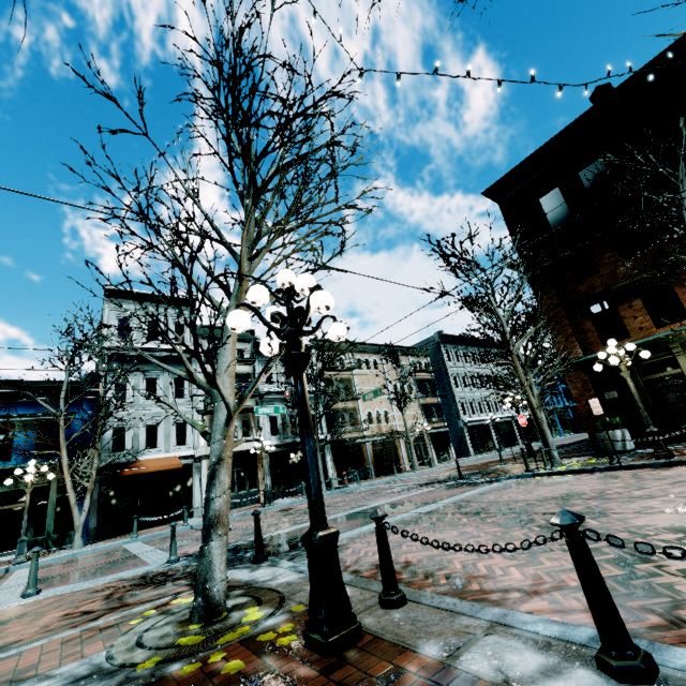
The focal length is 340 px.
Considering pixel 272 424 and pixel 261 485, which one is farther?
pixel 272 424

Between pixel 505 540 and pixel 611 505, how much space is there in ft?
8.63

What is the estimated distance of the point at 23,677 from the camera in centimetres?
342

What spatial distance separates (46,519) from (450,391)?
33.4 metres

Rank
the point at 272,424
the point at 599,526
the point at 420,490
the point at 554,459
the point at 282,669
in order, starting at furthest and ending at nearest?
the point at 272,424 > the point at 420,490 > the point at 554,459 > the point at 599,526 > the point at 282,669

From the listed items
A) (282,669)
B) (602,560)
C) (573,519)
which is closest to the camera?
(573,519)

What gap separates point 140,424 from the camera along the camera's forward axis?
20.0m

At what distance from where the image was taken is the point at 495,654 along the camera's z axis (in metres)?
2.38

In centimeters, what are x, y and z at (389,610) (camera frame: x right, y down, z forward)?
(46, 262, 336)

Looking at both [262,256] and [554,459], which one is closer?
[262,256]

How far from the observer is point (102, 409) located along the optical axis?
16.7 meters

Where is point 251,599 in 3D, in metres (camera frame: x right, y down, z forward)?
(-1.16, 3.25, 4.34)

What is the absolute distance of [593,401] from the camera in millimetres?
10875

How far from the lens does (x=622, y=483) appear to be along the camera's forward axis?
8.18m

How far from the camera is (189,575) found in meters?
6.76

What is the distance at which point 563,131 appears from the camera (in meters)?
15.7

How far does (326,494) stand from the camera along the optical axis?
65.3ft

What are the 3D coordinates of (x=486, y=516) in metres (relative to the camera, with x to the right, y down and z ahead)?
(3.08, 3.73, 7.39)

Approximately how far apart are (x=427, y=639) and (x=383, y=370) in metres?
30.9

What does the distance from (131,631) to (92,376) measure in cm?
1700

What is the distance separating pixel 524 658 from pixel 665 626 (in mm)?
1268

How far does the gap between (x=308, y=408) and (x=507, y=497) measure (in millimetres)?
8002

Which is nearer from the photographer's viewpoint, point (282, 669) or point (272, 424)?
point (282, 669)
